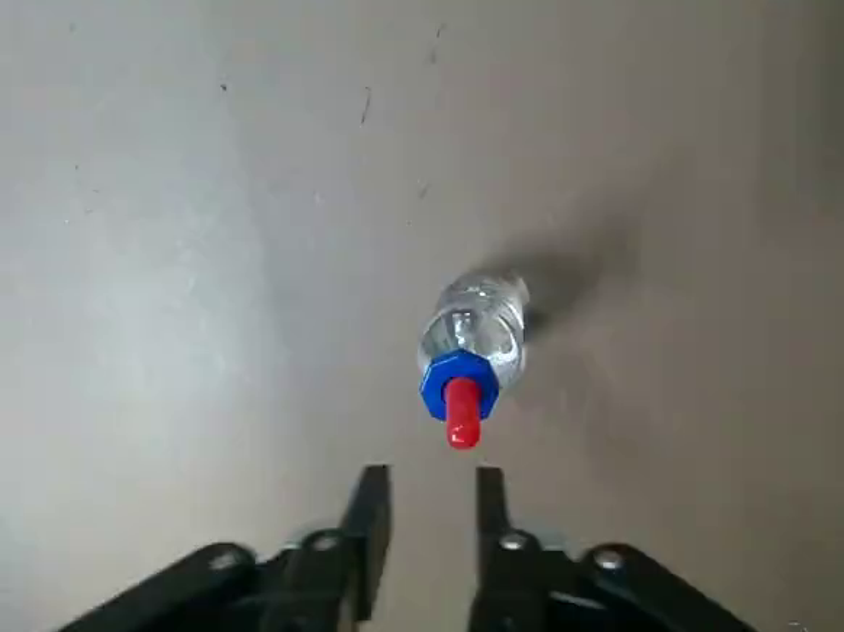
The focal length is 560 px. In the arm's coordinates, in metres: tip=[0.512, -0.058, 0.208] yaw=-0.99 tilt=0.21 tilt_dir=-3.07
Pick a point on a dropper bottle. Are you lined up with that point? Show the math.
Dropper bottle: pixel (474, 337)
Spot straight below the gripper: (477, 330)
Error right in the picture ≈ -0.001 m
Error up in the picture ≈ -0.004 m
Picture right, in the arm's axes = (cos(yaw), sin(yaw)) = (cos(-0.99), sin(-0.99)) = (0.549, -0.836)
Picture up, in the arm's axes = (-sin(yaw), cos(yaw)) = (0.836, 0.549)
Move = error right × picture right + error up × picture up = -0.001 × (0.549, -0.836) + (-0.004) × (0.836, 0.549) = (-0.004, -0.001) m
Target = tip + move = (0.512, -0.058) + (-0.004, -0.001) = (0.508, -0.059) m
Distance to move = √((-0.004)² + (-0.001)²) = 0.004 m
Lined up (within 0.02 m)? 0.004 < 0.02, so yes
